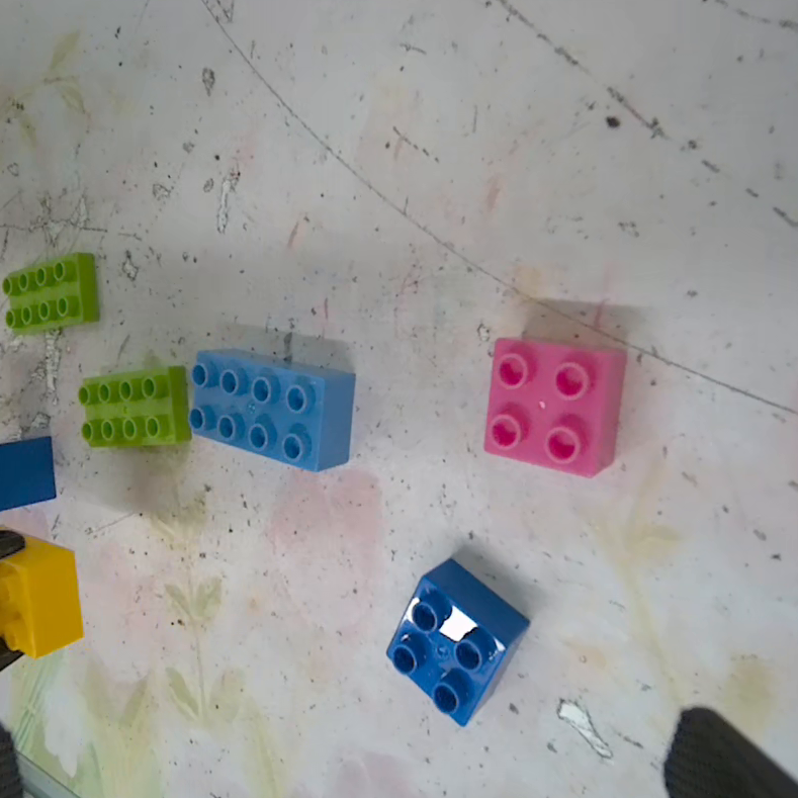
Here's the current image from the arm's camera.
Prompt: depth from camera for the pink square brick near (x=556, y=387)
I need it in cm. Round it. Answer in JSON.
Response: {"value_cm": 18}

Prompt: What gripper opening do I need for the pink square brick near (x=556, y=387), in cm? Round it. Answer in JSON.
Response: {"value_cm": 3}

